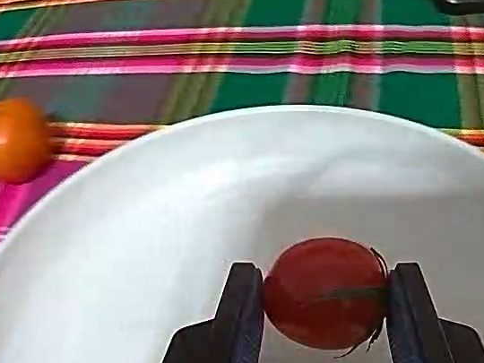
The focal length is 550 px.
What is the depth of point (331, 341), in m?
0.11
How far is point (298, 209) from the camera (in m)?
0.19
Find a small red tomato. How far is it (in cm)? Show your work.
Pixel: (324, 293)
Edge pixels: (317, 349), (332, 237)
Apparent size = √((332 - 317)² + (349 - 237)²) = 113 px
True size ≈ 2.5 cm
Depth = focal length · true size / apparent size = 550 · 2.5 / 113 = 12.2 cm
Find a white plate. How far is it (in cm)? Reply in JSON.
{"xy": [108, 221], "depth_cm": 18.0}
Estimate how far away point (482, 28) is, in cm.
27.0
